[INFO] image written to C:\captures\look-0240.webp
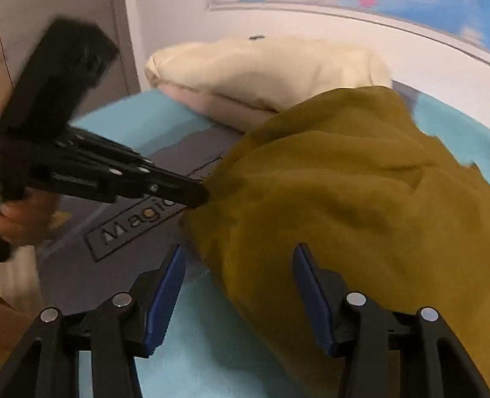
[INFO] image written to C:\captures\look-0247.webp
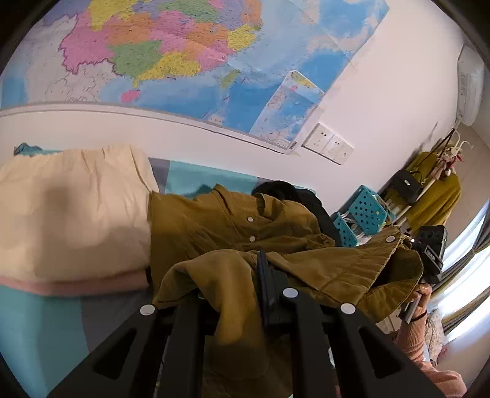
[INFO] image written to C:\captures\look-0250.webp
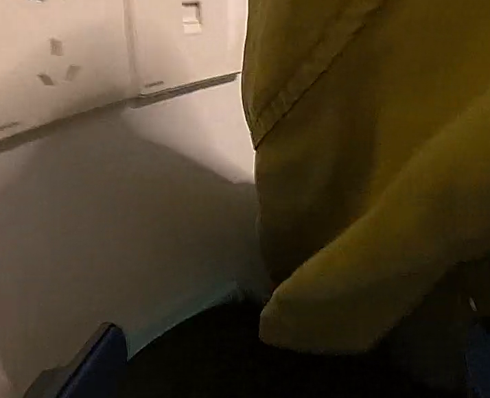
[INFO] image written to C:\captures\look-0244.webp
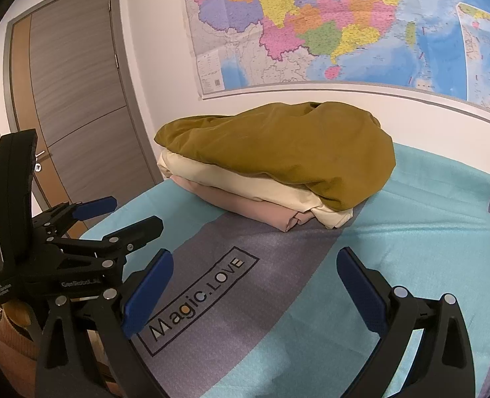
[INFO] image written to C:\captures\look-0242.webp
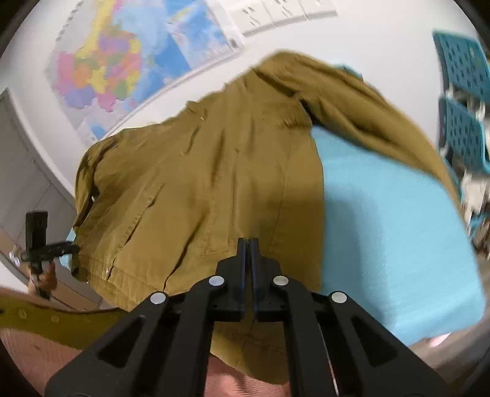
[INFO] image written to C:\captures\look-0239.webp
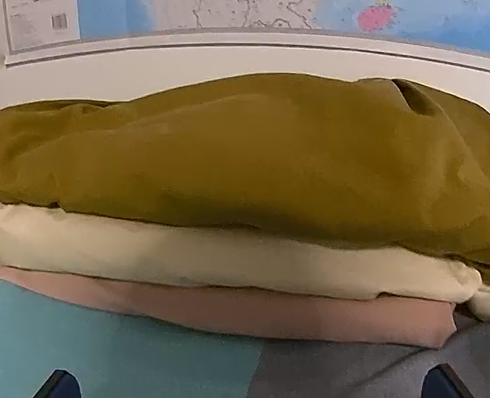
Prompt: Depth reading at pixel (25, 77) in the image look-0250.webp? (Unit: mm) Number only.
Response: 188

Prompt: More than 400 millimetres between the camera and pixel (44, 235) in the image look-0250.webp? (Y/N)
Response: N

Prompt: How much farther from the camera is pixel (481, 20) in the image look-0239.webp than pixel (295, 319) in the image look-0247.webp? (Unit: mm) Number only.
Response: 302

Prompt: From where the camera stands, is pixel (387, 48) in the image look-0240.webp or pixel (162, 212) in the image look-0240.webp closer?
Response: pixel (162, 212) in the image look-0240.webp

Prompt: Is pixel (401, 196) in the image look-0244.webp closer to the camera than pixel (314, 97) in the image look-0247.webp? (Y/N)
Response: Y

